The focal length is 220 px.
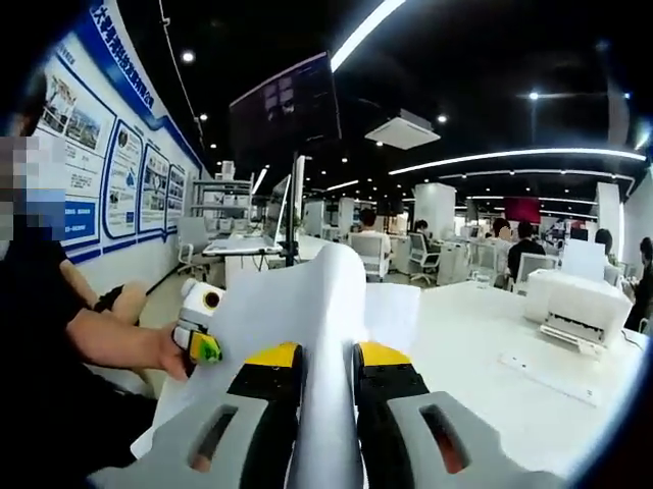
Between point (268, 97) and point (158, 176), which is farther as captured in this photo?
point (158, 176)

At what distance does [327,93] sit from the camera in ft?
1.857

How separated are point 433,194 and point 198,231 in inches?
225.27

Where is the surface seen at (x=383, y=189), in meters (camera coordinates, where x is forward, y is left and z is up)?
(5.294, -1.454, 1.494)

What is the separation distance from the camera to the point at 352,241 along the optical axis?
8.250 ft

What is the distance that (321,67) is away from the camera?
53.4cm

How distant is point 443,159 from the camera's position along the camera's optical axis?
384.4 cm

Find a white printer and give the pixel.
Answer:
[576,301]

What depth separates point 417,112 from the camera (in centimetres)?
254.4

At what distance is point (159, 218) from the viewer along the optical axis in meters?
2.430

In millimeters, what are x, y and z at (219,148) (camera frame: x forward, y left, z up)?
(4283, 2548, 2378)

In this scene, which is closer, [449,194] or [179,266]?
[179,266]

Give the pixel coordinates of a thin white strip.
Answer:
[546,377]

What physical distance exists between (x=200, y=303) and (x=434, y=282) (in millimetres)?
3781

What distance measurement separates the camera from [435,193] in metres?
5.431

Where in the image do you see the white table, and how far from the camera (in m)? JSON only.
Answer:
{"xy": [481, 337], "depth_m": 0.377}

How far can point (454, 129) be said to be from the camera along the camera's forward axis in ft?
8.975

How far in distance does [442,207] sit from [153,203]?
6565 mm

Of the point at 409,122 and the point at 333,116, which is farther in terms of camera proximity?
the point at 409,122

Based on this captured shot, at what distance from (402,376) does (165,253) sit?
3.734 meters
